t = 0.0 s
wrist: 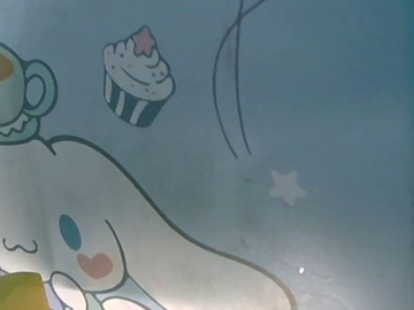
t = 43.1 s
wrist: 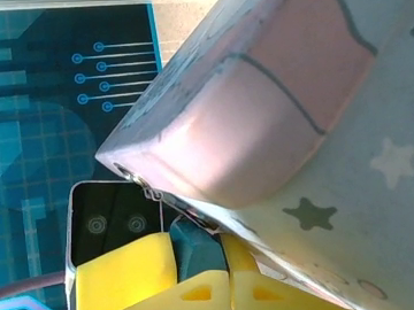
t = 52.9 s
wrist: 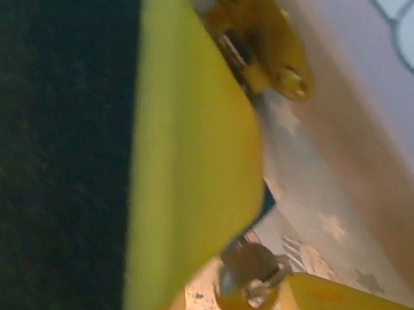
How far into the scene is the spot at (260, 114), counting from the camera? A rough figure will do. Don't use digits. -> Seventy-two millimetres
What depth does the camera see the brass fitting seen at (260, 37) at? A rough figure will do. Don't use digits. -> Sixty millimetres
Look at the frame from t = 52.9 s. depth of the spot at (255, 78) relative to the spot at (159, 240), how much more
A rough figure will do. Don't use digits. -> Twenty-one millimetres
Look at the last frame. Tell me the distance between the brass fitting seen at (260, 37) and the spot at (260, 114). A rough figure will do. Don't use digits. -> Fifteen millimetres
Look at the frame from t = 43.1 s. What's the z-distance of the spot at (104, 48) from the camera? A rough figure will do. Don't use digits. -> Eight hundred millimetres
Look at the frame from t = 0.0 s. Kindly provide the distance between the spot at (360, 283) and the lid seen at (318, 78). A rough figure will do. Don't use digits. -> Thirty-three millimetres
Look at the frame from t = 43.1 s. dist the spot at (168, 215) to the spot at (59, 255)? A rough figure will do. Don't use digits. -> Five hundred seventy-three millimetres
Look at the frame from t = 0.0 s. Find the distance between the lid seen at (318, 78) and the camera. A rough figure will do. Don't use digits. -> Sixty-four millimetres
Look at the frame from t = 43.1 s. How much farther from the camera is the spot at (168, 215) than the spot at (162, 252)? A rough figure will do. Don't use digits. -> Ninety-four millimetres
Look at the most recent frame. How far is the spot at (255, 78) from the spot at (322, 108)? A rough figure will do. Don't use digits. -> Ten millimetres
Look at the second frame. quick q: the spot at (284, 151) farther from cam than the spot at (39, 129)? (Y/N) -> N
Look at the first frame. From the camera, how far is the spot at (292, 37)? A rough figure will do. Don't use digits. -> Sixty-four millimetres
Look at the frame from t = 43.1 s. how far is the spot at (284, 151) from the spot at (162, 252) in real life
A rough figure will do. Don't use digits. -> Seventy-six millimetres
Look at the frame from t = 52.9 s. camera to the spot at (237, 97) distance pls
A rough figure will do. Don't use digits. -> Sixty millimetres
